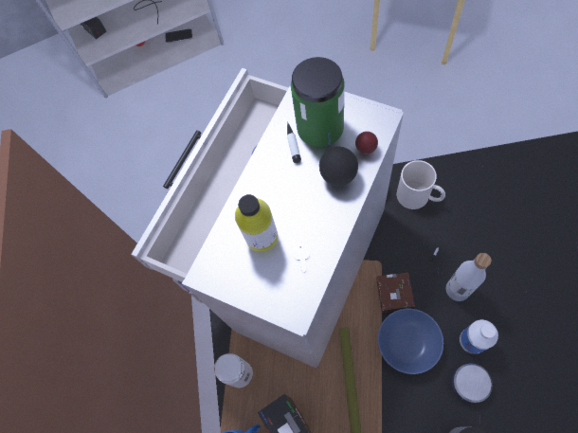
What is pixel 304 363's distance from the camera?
1149 millimetres

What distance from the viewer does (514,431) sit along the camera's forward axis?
1.045 metres

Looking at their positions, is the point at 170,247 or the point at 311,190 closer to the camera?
the point at 311,190

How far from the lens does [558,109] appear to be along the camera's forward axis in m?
2.350

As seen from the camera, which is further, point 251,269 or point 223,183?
point 223,183

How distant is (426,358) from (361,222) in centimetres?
43.2

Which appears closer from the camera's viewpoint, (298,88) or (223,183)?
(298,88)

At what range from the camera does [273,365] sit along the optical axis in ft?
3.788

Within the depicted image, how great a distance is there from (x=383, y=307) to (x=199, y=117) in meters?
1.709

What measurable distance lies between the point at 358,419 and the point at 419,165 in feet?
2.089

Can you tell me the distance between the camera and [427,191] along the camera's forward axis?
1.202 m

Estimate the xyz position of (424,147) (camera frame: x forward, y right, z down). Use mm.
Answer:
(2337, 659, -335)

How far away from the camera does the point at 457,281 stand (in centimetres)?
108.5

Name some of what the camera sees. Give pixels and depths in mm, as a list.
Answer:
- jar (233, 370): 1021 mm
- hammer (354, 423): 1060 mm
- box (395, 292): 1168 mm
- bottle (478, 336): 1031 mm

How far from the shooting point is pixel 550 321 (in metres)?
1.133

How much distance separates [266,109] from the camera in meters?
1.024

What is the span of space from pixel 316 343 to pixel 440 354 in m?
0.346

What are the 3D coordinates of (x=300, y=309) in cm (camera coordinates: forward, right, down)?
(76.1, 1.8, 14.8)
